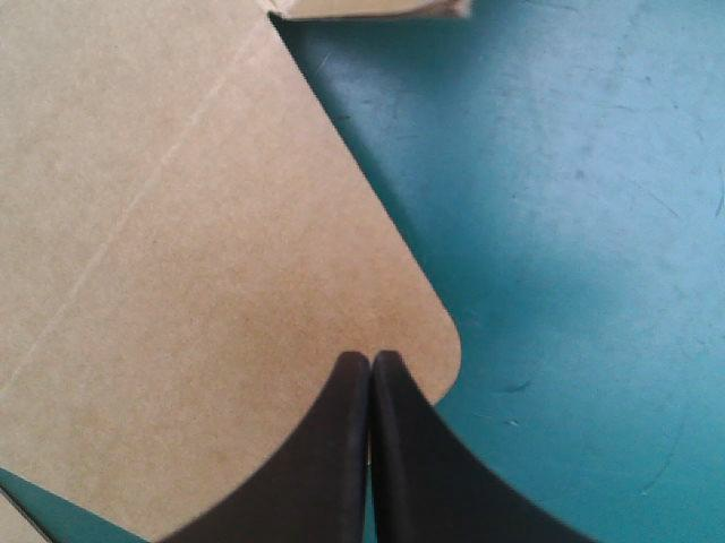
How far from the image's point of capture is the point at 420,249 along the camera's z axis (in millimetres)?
158

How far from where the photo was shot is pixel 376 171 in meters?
0.15

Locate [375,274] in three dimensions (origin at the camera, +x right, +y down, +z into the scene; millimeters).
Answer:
(4, 8, 155)

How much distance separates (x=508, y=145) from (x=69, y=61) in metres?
0.12

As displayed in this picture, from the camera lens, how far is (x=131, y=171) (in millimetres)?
159

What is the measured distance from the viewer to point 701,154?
143 millimetres

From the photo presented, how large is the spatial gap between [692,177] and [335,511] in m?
0.13

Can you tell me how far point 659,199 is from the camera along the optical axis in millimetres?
147

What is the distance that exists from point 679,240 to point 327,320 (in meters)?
0.10

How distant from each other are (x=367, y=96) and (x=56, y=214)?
0.319 feet

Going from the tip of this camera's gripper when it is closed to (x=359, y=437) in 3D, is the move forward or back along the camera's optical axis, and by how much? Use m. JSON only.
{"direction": "back", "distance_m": 0.036}

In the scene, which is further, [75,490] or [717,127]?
[75,490]

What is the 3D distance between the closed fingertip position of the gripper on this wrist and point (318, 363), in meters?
0.04

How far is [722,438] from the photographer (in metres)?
0.15

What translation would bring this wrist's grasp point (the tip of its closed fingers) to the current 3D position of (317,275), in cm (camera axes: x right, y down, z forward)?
(-1.4, -2.4, 3.6)

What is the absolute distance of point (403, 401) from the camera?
0.10 m

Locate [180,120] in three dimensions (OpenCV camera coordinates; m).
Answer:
(-0.049, -0.034, 0.154)

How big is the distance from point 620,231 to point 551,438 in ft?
0.20

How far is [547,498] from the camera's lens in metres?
0.17

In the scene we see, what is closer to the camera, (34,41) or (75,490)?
(34,41)

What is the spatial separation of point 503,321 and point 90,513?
0.15 metres

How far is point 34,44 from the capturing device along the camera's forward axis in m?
0.16

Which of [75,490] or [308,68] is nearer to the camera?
[308,68]

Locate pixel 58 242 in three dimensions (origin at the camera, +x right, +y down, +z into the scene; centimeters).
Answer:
(-9.0, -0.1, 16.7)

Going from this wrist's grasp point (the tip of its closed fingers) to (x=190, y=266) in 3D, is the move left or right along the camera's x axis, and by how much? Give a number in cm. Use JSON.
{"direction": "left", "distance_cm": 5.1}
